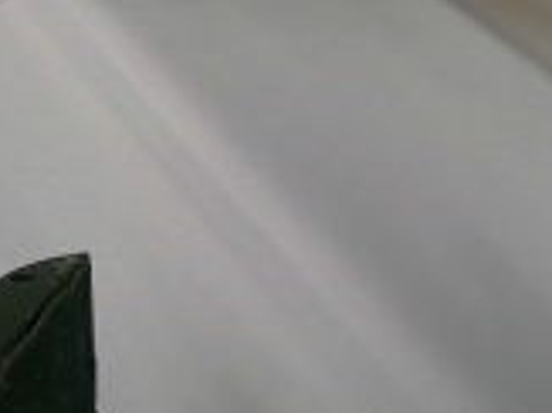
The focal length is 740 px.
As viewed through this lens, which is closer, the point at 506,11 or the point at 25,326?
the point at 25,326

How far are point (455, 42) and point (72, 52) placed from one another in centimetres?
11.3

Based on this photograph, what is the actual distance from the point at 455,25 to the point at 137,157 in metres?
0.101

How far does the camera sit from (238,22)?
226mm

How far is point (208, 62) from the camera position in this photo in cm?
21.7

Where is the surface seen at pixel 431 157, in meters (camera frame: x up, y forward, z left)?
(0.013, 0.191, -0.040)

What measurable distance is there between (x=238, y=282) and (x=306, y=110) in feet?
0.186

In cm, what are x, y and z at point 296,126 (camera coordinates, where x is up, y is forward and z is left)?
(2.1, 20.0, -0.5)

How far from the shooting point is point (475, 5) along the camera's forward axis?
0.737 feet

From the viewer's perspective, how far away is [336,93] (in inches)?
8.12

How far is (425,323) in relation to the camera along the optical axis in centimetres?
16.3

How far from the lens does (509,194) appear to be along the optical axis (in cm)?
18.3

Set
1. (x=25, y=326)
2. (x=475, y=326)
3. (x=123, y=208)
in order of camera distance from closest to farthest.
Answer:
1. (x=25, y=326)
2. (x=475, y=326)
3. (x=123, y=208)

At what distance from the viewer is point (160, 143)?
0.199 m

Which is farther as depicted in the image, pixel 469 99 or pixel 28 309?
pixel 469 99

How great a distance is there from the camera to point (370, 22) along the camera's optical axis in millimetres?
223

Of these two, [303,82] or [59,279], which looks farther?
[303,82]

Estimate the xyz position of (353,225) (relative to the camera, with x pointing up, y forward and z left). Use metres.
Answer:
(-0.005, 0.180, -0.019)

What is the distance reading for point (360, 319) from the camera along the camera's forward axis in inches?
6.47

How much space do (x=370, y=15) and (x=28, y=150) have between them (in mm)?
107

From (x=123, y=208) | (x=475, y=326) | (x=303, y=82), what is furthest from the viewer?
(x=303, y=82)

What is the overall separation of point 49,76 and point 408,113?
104 millimetres

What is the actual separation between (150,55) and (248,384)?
0.108m
